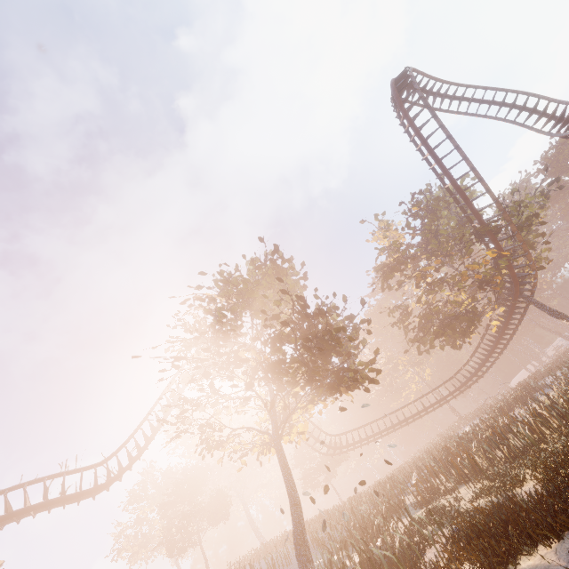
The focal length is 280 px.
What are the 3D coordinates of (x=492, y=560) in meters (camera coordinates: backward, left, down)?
(-5.20, -3.81, 5.05)

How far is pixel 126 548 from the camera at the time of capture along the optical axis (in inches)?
1560

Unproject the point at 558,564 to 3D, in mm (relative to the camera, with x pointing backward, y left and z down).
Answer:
(-4605, -4440, 4541)

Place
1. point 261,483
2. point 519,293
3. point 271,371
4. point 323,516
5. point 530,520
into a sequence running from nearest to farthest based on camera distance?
point 530,520, point 271,371, point 519,293, point 323,516, point 261,483

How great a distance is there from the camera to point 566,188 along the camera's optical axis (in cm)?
5628

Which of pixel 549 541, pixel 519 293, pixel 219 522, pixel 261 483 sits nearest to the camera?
pixel 549 541

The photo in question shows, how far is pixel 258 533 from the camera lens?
42.9m

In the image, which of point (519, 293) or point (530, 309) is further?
point (530, 309)

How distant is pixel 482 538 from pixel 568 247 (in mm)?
95546

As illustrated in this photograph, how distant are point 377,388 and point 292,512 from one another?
4999cm

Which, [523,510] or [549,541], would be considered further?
[523,510]

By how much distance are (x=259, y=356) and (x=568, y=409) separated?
13.5 meters

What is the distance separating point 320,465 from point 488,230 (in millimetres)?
36537

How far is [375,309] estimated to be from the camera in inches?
2418

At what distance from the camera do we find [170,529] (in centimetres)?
3231

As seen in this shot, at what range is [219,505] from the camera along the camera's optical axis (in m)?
35.7

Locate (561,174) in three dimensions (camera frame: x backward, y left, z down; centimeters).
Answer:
(-5744, -5591, -2217)

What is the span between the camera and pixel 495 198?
1931 centimetres

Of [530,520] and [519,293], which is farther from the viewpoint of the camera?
[519,293]

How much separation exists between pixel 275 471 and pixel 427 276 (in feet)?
171

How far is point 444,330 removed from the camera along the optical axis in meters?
22.6

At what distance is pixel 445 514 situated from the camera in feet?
34.2

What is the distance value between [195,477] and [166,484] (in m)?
9.50
